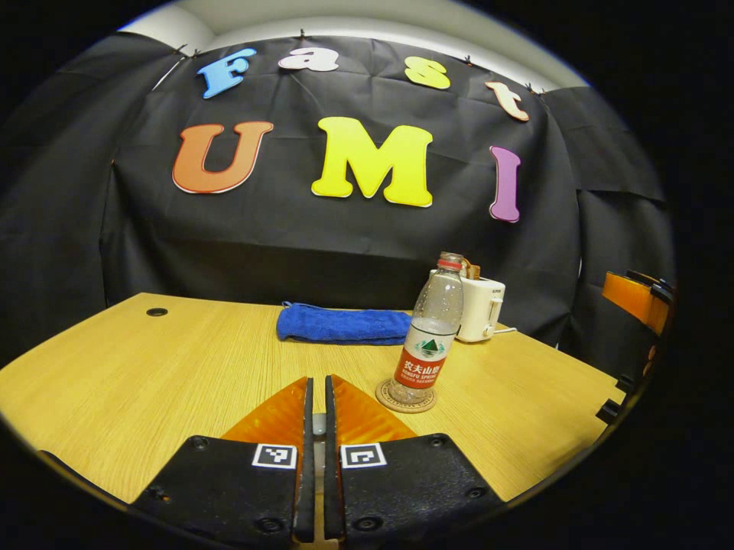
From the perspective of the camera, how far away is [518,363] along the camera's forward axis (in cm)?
41.1

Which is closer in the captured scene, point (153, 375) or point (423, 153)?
point (153, 375)

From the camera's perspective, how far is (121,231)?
46.7 cm

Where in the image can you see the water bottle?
[428,337]

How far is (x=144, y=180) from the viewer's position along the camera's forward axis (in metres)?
0.459

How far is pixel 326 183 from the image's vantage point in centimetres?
60.5

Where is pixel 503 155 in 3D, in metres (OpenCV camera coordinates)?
(0.515, -0.474, 0.677)

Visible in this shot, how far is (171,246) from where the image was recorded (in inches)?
20.48

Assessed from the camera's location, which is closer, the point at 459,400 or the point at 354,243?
the point at 459,400

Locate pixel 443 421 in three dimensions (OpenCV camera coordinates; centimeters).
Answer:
(10.5, 20.2, 24.4)

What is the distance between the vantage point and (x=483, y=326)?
505 millimetres

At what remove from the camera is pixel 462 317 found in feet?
1.684

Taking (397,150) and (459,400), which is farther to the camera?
(397,150)

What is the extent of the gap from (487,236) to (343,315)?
21.33 inches

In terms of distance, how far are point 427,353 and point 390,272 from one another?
0.427 meters

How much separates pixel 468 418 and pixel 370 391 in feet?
0.477

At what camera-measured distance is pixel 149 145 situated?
44.2 cm

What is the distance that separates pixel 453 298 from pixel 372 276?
1.360 feet
